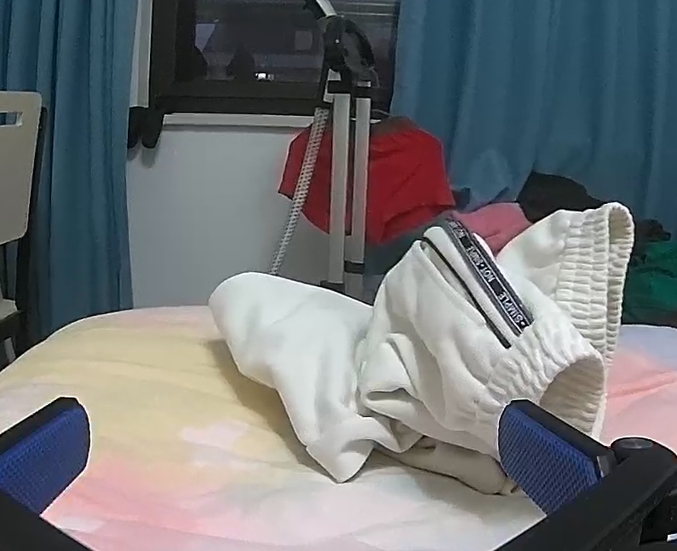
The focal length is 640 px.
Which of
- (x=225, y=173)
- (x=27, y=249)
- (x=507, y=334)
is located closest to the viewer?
(x=507, y=334)

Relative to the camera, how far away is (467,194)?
1.836 m

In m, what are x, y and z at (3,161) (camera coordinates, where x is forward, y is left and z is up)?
(1.438, 0.843, 0.284)

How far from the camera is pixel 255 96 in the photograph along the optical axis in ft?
6.723

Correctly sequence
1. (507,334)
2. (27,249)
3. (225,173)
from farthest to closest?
(225,173) → (27,249) → (507,334)

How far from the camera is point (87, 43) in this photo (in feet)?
6.369

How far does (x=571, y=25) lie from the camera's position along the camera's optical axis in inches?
69.42

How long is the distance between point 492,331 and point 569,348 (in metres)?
0.054

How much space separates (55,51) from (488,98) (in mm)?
1464

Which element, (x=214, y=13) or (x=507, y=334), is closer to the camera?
(x=507, y=334)

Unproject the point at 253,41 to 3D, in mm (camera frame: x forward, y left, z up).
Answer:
(2117, 291, 818)

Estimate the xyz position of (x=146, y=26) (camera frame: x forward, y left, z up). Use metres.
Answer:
(2.057, 0.671, 0.878)

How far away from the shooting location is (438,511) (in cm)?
40.7

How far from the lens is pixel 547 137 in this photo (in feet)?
6.090

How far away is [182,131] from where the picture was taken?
2.068 metres

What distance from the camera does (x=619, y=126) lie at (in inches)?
71.02

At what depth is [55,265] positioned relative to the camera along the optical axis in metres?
2.069

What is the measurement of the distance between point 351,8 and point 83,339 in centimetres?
167.6

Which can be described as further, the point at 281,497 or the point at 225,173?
the point at 225,173

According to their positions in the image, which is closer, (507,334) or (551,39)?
(507,334)

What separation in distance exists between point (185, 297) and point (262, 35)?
95.5 centimetres

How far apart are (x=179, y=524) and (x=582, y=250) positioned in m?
0.344

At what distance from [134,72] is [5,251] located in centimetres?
76.4
